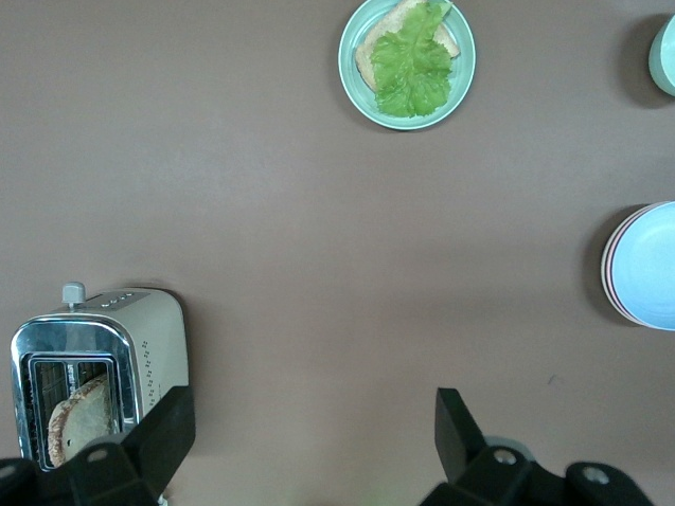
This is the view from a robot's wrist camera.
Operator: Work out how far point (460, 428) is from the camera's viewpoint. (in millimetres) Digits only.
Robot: 120
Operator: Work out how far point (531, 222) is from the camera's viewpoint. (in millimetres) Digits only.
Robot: 642
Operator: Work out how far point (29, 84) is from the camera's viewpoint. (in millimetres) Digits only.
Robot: 615
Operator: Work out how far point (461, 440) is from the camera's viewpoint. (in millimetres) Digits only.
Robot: 116
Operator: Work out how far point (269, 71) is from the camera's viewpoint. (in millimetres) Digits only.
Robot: 612
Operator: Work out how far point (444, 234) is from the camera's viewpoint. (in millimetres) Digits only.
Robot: 645
